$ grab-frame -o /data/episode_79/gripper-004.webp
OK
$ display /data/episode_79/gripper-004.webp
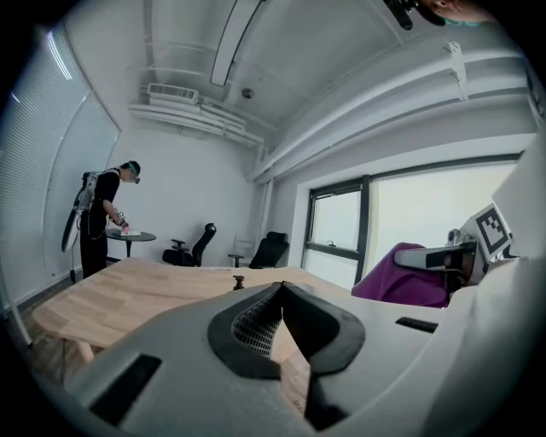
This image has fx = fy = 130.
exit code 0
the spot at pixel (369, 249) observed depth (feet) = 4
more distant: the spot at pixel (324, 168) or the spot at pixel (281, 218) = spot at pixel (281, 218)
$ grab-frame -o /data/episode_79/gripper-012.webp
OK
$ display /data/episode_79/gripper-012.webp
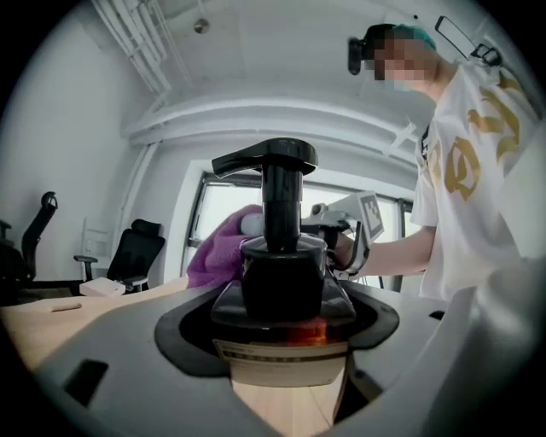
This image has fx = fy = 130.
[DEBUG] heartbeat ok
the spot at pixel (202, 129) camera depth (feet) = 3
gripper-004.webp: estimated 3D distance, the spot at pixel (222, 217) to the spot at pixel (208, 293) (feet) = 7
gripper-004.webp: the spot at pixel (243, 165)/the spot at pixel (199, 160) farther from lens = spot at pixel (243, 165)
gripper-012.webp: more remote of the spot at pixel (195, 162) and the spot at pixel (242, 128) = spot at pixel (195, 162)
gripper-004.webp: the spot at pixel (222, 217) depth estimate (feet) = 8
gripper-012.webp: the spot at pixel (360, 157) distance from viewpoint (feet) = 4
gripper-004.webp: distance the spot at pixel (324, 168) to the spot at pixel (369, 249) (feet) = 4
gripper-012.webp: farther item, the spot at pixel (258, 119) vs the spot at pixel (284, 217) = spot at pixel (258, 119)
